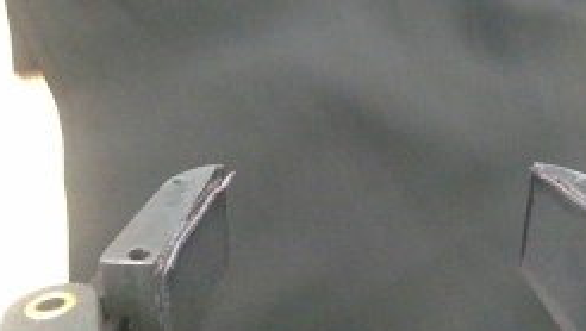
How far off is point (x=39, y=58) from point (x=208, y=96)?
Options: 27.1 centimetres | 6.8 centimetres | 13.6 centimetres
6.8 centimetres
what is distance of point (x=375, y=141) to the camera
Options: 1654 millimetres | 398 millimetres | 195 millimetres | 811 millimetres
195 millimetres
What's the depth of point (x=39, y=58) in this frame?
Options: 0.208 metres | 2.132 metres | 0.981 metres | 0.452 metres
0.208 metres
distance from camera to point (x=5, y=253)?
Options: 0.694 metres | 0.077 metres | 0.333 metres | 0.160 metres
0.160 metres
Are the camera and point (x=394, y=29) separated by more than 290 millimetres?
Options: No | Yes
No
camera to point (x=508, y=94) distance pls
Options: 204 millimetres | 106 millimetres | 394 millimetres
204 millimetres
